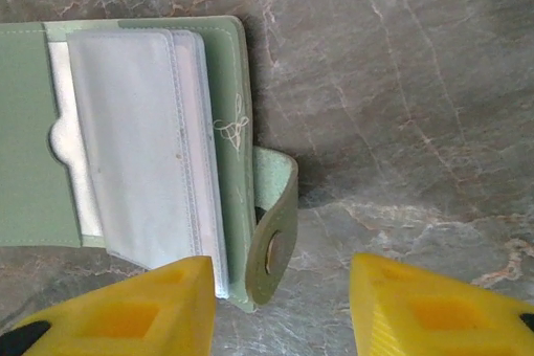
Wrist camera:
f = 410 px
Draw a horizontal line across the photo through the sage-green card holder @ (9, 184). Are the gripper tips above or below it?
below
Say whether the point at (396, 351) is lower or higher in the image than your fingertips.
lower
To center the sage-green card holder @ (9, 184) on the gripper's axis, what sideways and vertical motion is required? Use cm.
12.1 to the left, 3.4 down
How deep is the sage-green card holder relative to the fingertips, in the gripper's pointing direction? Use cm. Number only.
8.1
